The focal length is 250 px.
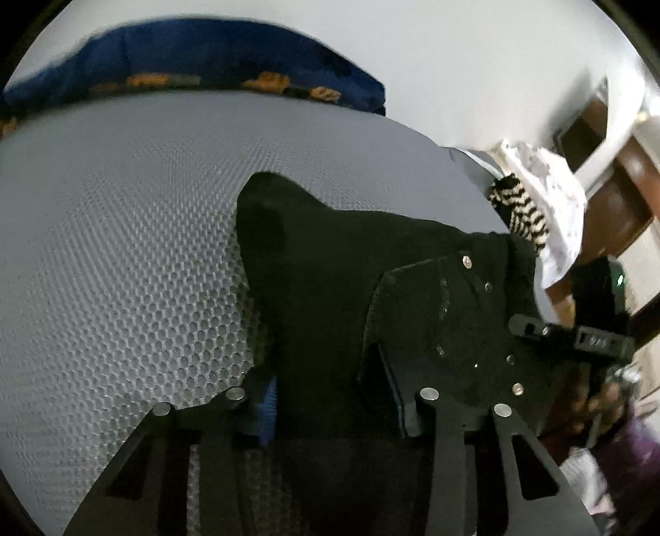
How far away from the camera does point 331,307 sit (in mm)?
120

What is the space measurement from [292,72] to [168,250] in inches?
13.27

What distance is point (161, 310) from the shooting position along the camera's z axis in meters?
0.12

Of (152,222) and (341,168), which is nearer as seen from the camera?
(152,222)

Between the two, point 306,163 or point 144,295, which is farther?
point 306,163

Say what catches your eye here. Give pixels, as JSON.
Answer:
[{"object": "grey mesh bed", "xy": [124, 248]}]

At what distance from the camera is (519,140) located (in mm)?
764

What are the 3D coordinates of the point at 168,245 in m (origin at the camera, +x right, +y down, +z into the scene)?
(-0.103, -0.021, 0.136)

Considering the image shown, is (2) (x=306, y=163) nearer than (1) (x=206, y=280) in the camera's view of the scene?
No

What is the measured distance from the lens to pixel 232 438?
0.06 m

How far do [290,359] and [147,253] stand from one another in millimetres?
110

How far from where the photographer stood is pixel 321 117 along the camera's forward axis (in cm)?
32.3

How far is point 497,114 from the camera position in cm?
60.7

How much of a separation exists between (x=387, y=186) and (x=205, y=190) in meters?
0.20

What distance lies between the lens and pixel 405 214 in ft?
0.87

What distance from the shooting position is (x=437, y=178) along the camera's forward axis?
0.39 m

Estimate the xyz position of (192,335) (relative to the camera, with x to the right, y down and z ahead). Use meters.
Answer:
(-0.074, 0.030, 0.119)

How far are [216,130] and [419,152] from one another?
1.211 feet
